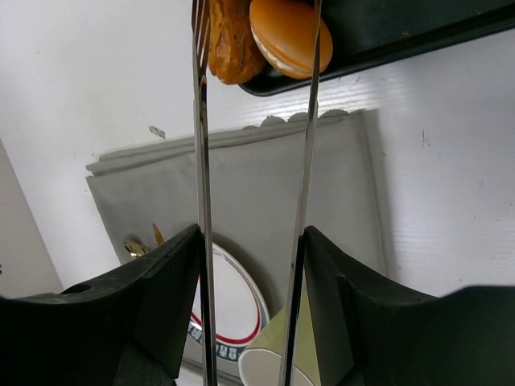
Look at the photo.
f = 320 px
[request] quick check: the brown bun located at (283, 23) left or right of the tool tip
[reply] right
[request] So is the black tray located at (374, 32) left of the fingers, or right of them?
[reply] right
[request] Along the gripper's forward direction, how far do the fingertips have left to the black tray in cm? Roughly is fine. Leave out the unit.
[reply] 17
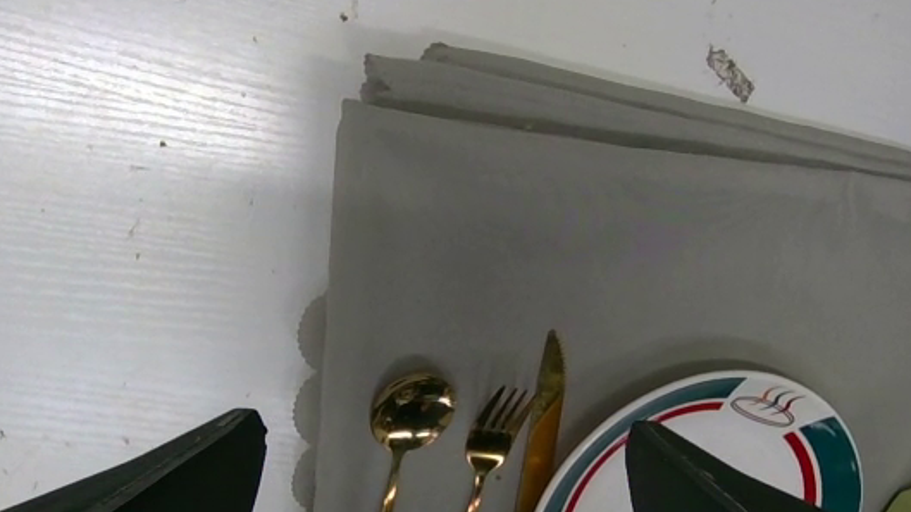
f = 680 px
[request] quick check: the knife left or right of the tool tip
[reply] right
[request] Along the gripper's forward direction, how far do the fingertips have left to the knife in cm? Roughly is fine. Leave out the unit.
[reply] 10
